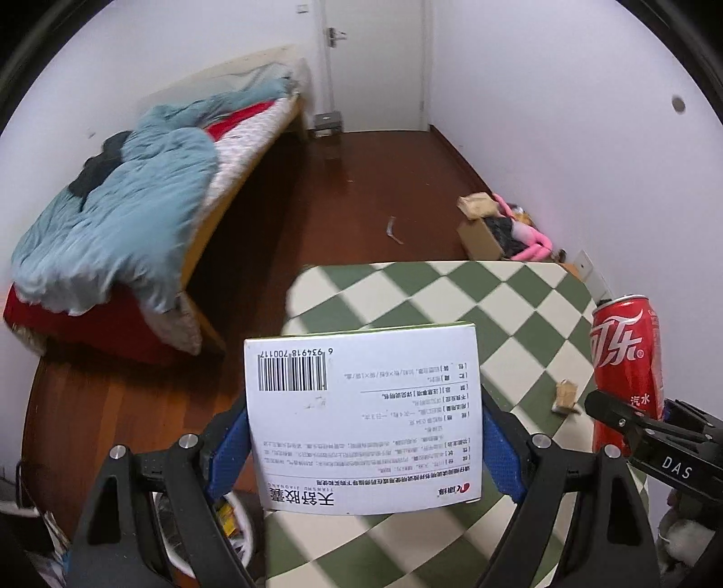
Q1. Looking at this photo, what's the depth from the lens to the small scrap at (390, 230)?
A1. I'd estimate 119.6 cm.

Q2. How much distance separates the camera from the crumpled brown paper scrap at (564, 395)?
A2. About 29.6 cm from the camera.

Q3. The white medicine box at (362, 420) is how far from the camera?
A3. Maybe 9.3 cm.

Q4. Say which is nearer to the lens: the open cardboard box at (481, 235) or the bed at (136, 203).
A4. The bed is closest.

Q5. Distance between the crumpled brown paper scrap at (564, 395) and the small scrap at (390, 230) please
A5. Somewhere around 102.3 cm.

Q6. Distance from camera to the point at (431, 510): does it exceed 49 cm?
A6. No.

